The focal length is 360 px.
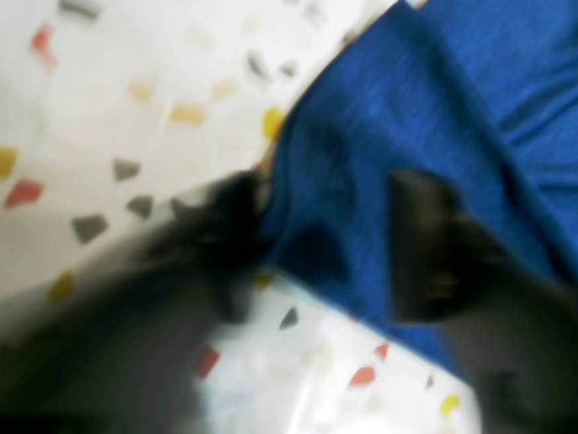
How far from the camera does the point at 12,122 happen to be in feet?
0.318

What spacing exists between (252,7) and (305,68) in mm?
26

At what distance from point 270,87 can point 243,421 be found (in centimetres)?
10.4

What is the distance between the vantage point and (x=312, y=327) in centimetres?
11.5

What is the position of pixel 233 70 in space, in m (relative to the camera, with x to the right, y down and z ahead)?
(-0.017, -0.047, 0.118)

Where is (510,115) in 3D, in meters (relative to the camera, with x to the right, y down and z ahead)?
(0.105, -0.048, 0.159)

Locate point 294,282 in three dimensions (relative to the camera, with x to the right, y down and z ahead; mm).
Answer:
(2, 20, 111)

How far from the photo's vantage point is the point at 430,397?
0.125 metres

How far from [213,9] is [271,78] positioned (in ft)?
0.089

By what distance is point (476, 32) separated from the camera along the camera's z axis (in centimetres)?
15.5

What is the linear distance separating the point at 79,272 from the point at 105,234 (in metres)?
0.011

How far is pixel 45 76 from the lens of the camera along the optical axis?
0.329ft

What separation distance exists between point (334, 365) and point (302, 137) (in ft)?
0.247

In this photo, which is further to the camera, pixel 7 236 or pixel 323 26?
pixel 323 26

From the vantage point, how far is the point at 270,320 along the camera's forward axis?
4.36 inches

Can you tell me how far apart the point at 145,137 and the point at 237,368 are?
72 millimetres

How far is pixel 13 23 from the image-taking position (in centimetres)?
9.9

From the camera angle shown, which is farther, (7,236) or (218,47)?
(218,47)

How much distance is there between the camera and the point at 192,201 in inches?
4.30

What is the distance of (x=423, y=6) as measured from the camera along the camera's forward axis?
148 millimetres
